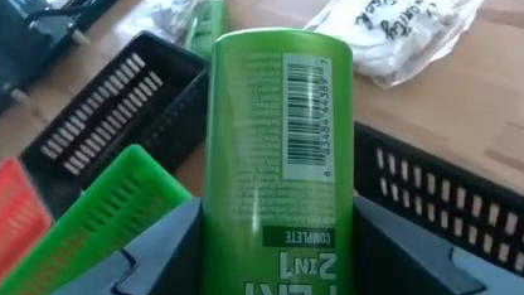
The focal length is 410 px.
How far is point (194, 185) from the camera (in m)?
0.305
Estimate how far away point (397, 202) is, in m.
0.208
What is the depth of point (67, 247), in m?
0.266
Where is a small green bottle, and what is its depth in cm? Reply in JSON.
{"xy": [279, 184], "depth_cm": 9.0}
